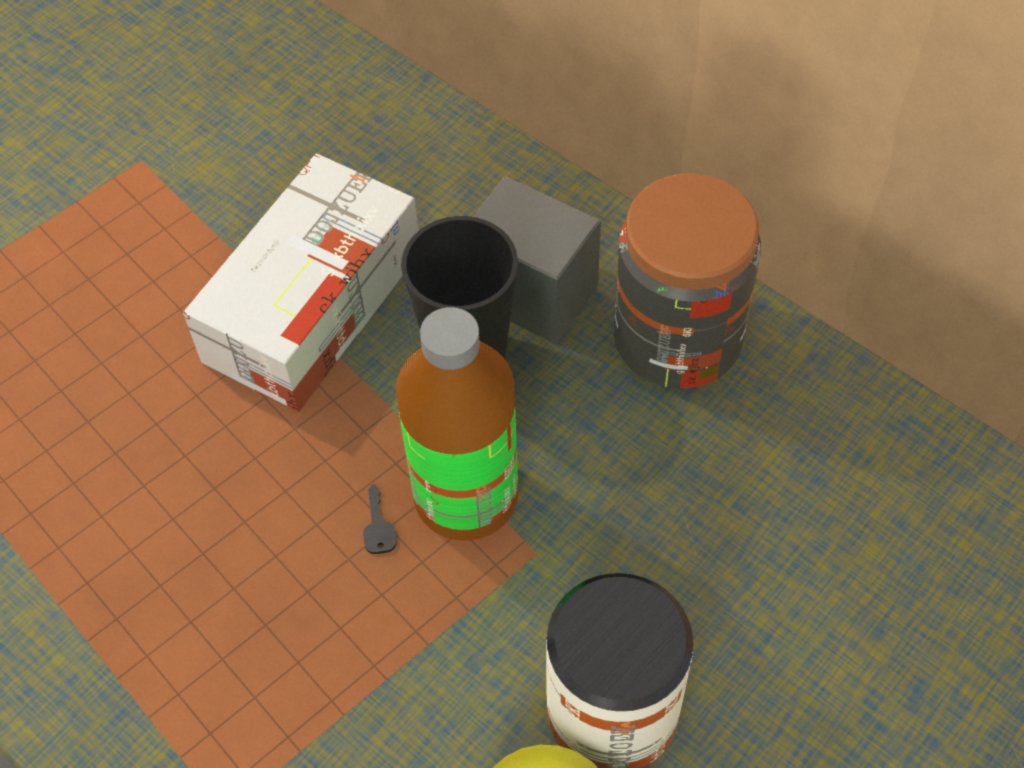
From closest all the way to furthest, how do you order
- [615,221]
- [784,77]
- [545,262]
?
[545,262]
[615,221]
[784,77]

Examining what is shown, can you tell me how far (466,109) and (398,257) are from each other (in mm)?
157

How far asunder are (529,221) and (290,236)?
0.502ft

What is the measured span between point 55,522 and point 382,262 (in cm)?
26.0

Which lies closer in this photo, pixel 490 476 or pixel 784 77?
pixel 490 476

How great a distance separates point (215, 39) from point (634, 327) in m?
0.428

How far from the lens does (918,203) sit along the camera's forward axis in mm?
1113

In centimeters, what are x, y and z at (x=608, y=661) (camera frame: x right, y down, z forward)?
(4.8, 13.8, 74.7)

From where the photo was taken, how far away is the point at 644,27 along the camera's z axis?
119.1 centimetres

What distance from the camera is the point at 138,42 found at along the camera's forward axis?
1129 mm

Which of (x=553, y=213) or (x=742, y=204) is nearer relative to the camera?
(x=742, y=204)

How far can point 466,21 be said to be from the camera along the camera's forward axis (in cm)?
135.9

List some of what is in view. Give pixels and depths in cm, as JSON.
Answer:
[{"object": "jar", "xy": [685, 279], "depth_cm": 85.8}, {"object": "bottle", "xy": [459, 428], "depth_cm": 79.6}]

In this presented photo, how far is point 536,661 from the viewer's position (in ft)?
2.834

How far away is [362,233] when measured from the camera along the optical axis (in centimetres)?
95.5

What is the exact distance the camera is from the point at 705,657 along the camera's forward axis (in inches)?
33.97

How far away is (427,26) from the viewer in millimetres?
1410

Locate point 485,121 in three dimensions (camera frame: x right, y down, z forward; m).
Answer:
(-0.019, -0.189, 1.080)
